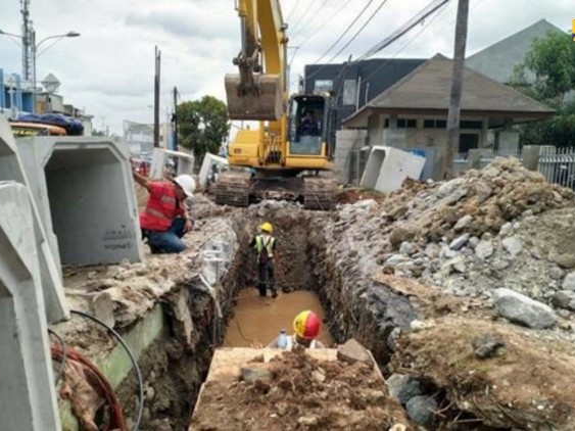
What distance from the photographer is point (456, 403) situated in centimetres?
371

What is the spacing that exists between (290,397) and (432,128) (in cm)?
1864

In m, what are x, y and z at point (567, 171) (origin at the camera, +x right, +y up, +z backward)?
(4.42, 0.70, -8.72)

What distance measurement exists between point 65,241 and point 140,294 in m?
1.99

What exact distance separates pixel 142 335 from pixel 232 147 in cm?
964

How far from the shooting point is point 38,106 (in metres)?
25.0

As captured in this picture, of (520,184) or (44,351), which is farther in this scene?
(520,184)

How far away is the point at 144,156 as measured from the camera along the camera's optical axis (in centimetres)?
4063

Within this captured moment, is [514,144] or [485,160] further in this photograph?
[514,144]

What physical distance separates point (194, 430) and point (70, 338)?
1.19 metres

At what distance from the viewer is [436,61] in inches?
951

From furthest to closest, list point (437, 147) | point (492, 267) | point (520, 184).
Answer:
point (437, 147), point (520, 184), point (492, 267)

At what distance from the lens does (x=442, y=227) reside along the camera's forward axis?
286 inches

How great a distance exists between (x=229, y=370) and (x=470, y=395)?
1.79 meters

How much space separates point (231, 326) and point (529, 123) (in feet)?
54.6

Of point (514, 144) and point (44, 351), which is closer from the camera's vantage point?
point (44, 351)

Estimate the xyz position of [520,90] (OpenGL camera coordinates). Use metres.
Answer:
(9.47, 5.09, -22.41)

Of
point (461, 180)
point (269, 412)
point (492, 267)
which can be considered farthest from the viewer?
point (461, 180)

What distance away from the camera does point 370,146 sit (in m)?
22.3

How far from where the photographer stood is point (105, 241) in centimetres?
659

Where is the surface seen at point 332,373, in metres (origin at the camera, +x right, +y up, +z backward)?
(0.34, -1.18, -4.10)

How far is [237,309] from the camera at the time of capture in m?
10.7

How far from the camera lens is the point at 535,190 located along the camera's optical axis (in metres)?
6.94
